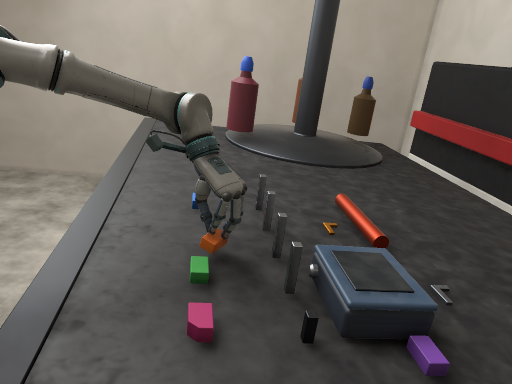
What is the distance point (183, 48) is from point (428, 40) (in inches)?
79.53

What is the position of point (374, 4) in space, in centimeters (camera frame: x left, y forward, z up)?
(-94.2, 323.5, 149.1)

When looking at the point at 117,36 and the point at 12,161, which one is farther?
the point at 12,161

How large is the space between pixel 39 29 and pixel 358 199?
2.862 metres

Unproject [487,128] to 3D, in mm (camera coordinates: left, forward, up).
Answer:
(-1127, 1981, 309)

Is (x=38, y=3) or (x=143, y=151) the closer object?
(x=143, y=151)

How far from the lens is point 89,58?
10.135 feet

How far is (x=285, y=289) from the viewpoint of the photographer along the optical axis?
67.4 centimetres

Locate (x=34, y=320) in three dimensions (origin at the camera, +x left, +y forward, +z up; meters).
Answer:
(0.289, 0.531, -0.168)

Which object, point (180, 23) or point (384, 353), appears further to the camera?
point (180, 23)

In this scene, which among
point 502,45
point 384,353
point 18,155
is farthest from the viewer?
point 18,155

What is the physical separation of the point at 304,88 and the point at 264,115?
5.661 ft

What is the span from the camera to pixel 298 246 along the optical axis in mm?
648

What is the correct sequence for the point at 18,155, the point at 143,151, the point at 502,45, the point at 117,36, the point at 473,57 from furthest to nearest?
the point at 18,155 → the point at 117,36 → the point at 473,57 → the point at 502,45 → the point at 143,151

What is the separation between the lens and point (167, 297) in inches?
24.57

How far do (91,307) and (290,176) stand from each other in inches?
33.69

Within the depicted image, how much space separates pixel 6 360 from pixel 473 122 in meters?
2.208

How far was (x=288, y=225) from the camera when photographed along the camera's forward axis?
37.31 inches

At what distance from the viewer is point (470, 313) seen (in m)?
0.693

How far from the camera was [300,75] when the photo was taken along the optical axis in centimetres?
334.8

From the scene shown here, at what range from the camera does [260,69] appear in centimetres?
328.8

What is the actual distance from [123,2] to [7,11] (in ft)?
2.672

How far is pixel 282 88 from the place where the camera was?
336.4 centimetres
